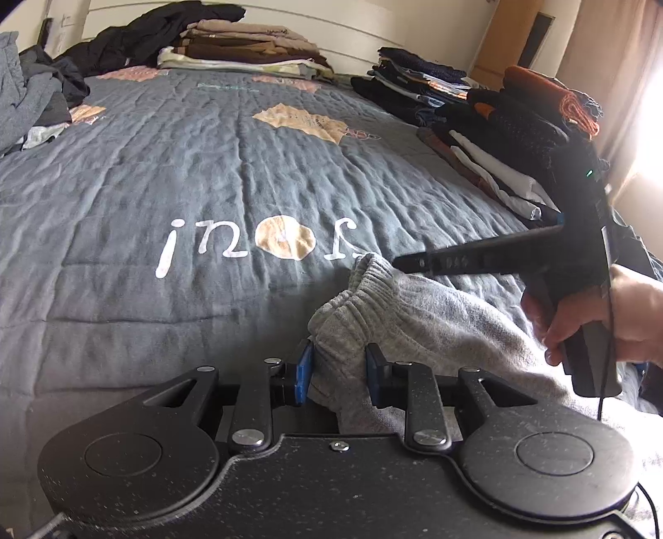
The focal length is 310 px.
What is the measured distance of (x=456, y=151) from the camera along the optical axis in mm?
652

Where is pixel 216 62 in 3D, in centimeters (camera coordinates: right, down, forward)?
(-43.9, -75.5, 85.6)

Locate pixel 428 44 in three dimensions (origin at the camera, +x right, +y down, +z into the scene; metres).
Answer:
(0.542, -1.382, 1.442)

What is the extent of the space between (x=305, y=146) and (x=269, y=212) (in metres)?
0.221

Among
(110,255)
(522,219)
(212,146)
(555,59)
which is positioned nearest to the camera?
(110,255)

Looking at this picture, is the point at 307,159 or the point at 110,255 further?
the point at 307,159

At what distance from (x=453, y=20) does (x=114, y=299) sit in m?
2.181

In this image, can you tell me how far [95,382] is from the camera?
0.422ft

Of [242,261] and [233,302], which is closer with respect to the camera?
[233,302]

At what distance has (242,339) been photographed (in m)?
0.189

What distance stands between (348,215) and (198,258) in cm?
17.7

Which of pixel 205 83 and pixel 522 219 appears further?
pixel 205 83

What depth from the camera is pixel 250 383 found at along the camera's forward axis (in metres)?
0.088

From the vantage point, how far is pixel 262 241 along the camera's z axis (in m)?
0.266

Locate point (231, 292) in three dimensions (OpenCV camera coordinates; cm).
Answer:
(-7.8, 1.3, 21.3)

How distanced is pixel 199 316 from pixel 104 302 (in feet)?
0.236

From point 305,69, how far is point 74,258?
1170 mm

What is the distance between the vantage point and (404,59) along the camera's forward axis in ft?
3.025

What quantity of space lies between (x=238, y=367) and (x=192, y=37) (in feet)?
3.880

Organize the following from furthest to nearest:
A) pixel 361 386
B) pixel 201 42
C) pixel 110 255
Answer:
pixel 201 42
pixel 110 255
pixel 361 386

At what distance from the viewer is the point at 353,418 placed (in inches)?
5.54

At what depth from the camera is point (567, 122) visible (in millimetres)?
461

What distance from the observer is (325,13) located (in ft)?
3.816
